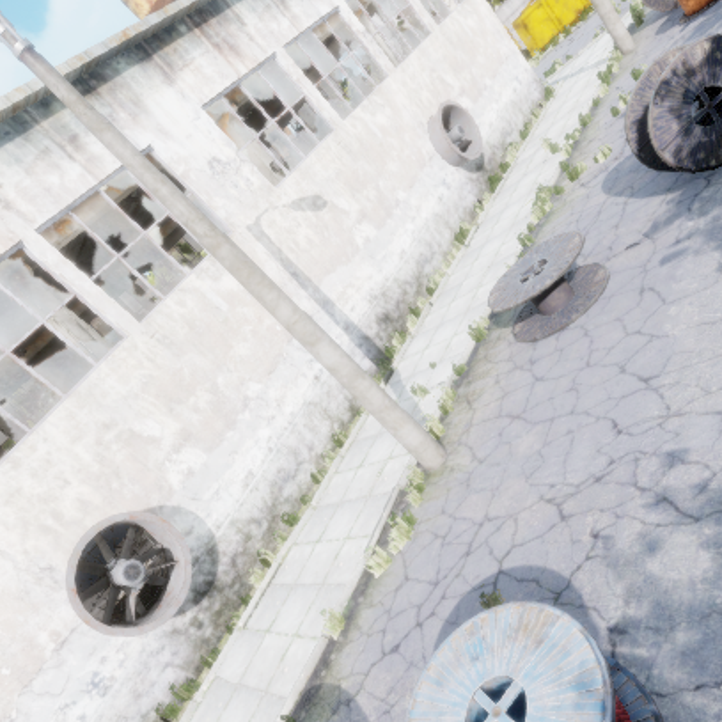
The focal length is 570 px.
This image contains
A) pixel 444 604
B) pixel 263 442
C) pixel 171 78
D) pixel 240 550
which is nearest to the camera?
pixel 444 604

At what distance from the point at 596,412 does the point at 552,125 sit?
18121 mm

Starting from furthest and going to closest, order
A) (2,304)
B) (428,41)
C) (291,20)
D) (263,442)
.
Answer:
(428,41), (291,20), (2,304), (263,442)

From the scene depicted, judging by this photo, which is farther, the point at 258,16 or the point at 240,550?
the point at 258,16

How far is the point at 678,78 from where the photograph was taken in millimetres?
10244

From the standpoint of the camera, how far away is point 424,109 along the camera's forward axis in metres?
21.3

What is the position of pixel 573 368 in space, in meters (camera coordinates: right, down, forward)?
(3.46, 0.16, 9.31)

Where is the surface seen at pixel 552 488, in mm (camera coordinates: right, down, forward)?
(2571, 1740, 7488)

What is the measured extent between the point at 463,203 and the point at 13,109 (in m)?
14.0

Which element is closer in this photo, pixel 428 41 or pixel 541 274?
pixel 541 274

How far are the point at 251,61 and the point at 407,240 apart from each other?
658cm

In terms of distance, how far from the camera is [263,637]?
32.6 ft

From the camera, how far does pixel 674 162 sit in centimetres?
1063

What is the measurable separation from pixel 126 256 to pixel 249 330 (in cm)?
2176

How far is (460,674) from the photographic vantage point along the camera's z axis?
5.08 m

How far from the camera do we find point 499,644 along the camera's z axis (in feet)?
16.5

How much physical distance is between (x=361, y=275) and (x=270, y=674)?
1107 centimetres

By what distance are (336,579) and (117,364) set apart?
627cm

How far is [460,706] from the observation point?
4810 millimetres

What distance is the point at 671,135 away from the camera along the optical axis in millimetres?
10494

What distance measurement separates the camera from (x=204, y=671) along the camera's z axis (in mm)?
10585

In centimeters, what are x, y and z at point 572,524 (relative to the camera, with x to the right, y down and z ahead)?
(258, 201, 676)

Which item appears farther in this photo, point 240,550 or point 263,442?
point 263,442
